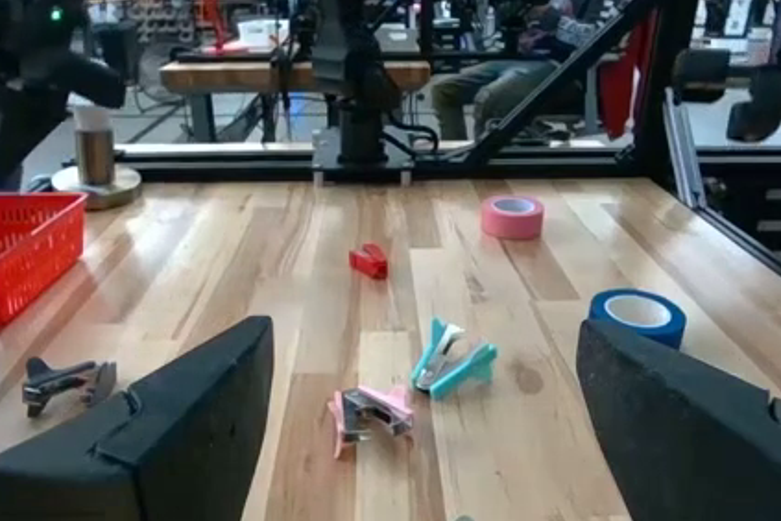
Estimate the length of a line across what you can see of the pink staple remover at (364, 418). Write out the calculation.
Real size ≈ 4.2 cm
Opposite edges: (337, 425), (409, 408)
Size in pixels = sqrt((409 - 337)^2 + (425 - 408)^2) = 74 px
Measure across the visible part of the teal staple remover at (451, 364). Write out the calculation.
Real size ≈ 4.5 cm
Opposite edges: (424, 354), (489, 378)
Size in pixels = sqrt((489 - 424)^2 + (378 - 354)^2) = 69 px
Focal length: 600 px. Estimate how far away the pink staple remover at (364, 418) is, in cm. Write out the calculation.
Distance from the camera = focal length * real size / size in pixels = 600 * 4.2 / 74 = 34.1 cm
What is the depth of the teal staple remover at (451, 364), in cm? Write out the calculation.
Distance from the camera = focal length * real size / size in pixels = 600 * 4.5 / 69 = 39.1 cm
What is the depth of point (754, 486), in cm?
6.5
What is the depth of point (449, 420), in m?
0.353
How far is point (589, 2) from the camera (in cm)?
226.5
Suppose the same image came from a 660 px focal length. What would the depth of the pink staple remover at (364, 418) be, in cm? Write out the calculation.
Distance from the camera = focal length * real size / size in pixels = 660 * 4.2 / 74 = 37.5 cm
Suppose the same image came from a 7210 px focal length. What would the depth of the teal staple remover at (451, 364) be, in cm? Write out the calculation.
Distance from the camera = focal length * real size / size in pixels = 7210 * 4.5 / 69 = 470.2 cm
